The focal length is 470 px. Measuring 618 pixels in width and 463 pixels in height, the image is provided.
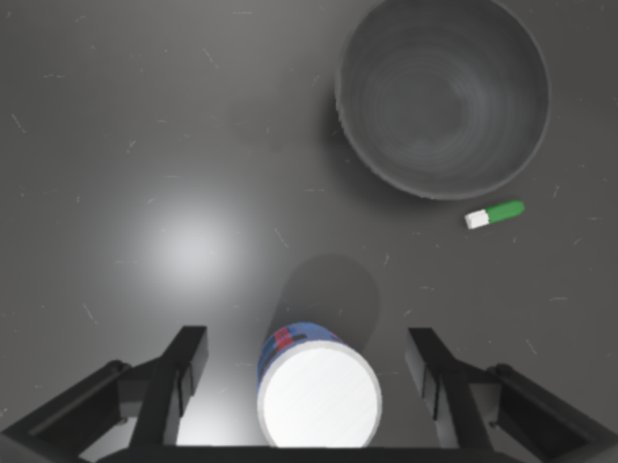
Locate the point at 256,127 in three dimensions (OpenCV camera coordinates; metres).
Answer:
(-0.044, -0.087, 0.397)

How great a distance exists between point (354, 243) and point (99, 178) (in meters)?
0.21

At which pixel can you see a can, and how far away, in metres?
(316,390), 0.276 metres

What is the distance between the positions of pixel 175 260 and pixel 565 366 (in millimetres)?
340

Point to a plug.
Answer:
(495, 213)

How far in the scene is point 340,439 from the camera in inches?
10.83

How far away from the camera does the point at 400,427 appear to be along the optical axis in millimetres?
389

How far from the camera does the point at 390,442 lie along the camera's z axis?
38.7 cm

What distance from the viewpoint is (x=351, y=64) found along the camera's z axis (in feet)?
1.25

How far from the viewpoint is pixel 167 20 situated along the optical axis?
15.60 inches

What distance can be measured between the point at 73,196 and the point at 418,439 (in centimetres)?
34.2

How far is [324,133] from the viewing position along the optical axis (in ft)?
1.32

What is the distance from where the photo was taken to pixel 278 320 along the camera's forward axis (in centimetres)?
38.6

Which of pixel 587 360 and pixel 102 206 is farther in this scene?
pixel 587 360

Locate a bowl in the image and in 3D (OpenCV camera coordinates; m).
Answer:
[442, 92], at (0.115, -0.120, 0.414)

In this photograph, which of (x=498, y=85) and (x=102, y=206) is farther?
(x=498, y=85)

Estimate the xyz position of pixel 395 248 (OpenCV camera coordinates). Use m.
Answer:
(0.072, 0.014, 0.402)

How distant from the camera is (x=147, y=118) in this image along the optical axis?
1.271 ft

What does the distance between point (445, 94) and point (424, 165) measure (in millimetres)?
67
